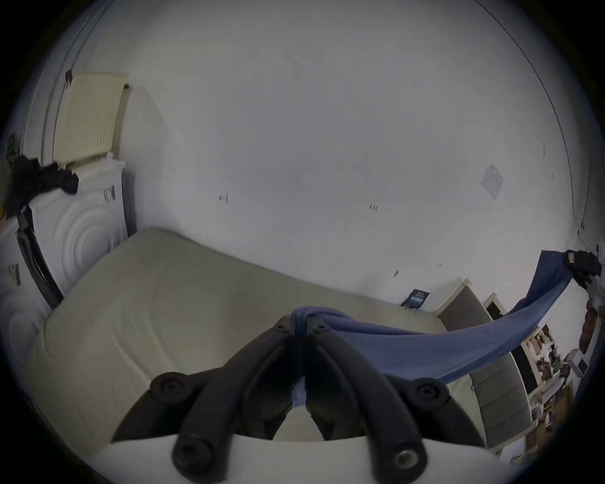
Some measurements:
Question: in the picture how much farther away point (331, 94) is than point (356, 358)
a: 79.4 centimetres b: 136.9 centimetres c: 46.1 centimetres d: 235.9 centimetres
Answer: c

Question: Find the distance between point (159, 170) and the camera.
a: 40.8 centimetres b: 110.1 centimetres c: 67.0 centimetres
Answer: c

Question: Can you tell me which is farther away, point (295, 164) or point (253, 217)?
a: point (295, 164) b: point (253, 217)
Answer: b

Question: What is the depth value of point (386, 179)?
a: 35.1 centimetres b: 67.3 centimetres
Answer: b

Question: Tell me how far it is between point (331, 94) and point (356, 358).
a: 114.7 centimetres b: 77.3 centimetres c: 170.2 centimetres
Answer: b

